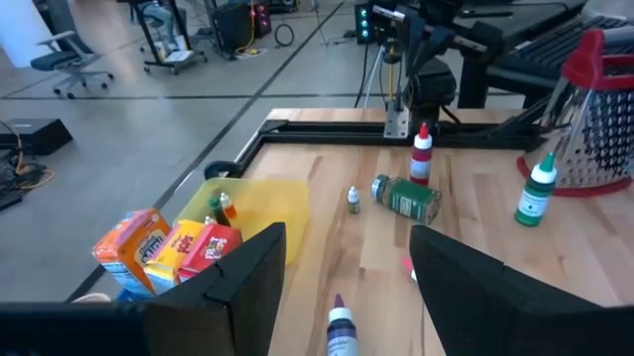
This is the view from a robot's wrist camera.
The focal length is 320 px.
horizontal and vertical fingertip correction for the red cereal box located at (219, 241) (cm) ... left by 13, down by 14
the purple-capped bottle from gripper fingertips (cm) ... 31
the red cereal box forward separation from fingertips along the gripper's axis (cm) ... 22
